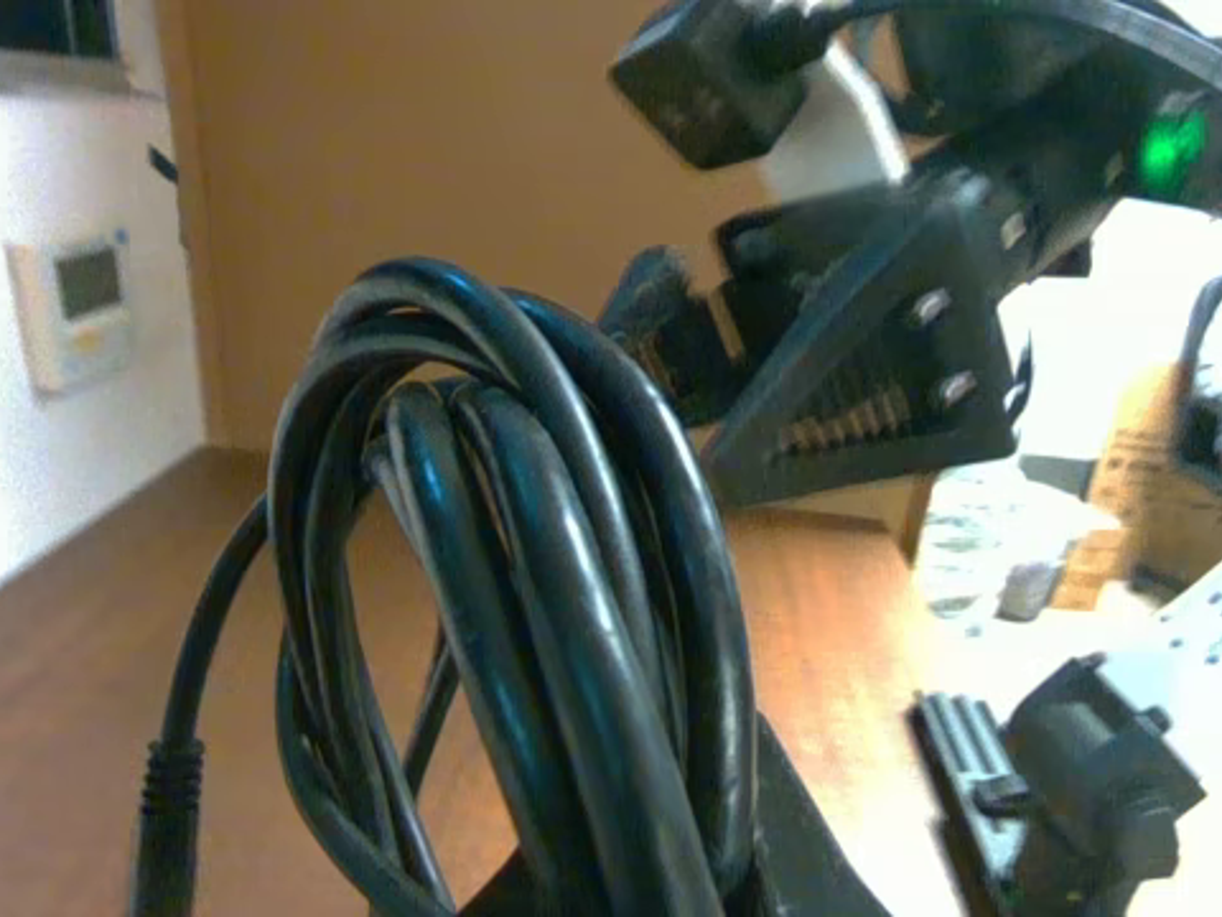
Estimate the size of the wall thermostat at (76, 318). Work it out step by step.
Physical size ≈ 11.7 cm
Opposite edges: (67, 245), (85, 381)
Size in pixels = √((85 − 67)² + (381 − 245)²) = 137 px
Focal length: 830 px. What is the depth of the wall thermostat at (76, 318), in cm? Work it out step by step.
Distance from the camera = focal length × physical size / size in pixels = 830 × 11.7 / 137 = 70.9 cm
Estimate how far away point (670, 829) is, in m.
0.063
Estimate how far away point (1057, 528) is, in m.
2.456
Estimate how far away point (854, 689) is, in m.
0.687
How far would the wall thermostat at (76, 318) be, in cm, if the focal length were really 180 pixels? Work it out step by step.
Distance from the camera = focal length × physical size / size in pixels = 180 × 11.7 / 137 = 15.4 cm
